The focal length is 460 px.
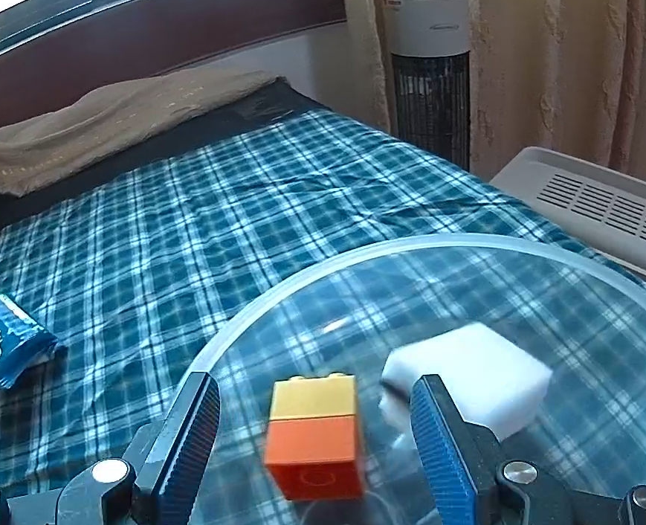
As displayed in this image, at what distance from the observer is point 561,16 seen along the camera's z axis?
0.662 metres

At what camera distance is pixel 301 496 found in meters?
0.156

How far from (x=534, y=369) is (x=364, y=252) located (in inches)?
4.09

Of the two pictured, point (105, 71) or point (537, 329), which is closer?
point (537, 329)

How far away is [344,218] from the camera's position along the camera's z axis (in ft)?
1.008

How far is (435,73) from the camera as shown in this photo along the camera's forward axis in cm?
56.2

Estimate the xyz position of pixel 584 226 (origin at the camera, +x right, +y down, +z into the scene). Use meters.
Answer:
(0.296, -0.041, 0.457)

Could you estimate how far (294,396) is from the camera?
167 millimetres

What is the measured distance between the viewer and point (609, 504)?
2.64 inches

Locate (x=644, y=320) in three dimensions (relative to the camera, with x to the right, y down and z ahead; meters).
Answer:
(0.146, 0.026, 0.169)

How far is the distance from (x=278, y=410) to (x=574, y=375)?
13.4 cm

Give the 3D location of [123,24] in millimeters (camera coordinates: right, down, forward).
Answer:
(-247, -297, 476)

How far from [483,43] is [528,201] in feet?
1.177

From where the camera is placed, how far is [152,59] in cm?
52.1

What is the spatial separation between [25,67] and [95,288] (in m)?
0.363

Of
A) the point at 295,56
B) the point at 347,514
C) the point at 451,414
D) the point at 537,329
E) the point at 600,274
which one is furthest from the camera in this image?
the point at 295,56

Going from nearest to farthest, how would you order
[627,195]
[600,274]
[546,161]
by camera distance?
[600,274], [627,195], [546,161]

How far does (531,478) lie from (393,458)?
0.107 meters

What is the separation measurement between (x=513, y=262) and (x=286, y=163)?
0.741 ft

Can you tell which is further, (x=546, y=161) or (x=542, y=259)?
(x=546, y=161)

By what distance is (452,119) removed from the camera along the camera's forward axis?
24.28 inches

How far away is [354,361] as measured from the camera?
8.50 inches

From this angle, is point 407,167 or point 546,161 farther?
point 546,161
